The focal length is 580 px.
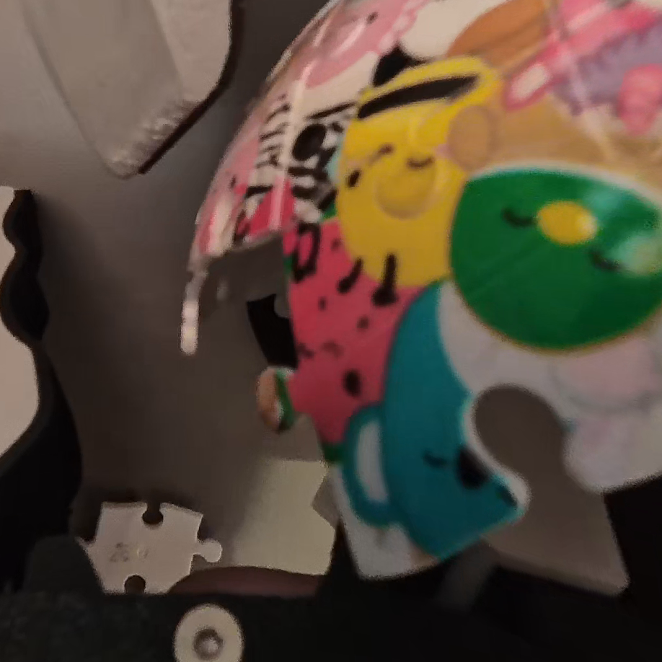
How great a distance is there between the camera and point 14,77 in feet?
0.388

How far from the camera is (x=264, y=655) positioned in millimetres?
53

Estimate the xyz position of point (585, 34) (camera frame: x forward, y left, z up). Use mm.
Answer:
(41, -17, 21)

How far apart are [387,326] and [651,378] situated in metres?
0.016

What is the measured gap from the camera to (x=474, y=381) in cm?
4.3

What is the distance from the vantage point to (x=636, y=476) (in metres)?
0.041

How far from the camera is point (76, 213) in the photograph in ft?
0.429

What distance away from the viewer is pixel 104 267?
137mm

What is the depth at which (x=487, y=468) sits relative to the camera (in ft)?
0.143

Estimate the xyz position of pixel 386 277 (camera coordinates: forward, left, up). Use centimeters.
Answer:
(4.5, -0.4, 0.4)

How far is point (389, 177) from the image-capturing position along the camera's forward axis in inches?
1.80

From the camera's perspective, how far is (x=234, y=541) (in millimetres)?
166

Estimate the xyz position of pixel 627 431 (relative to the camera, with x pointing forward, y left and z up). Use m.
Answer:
(0.040, -0.017, -0.005)
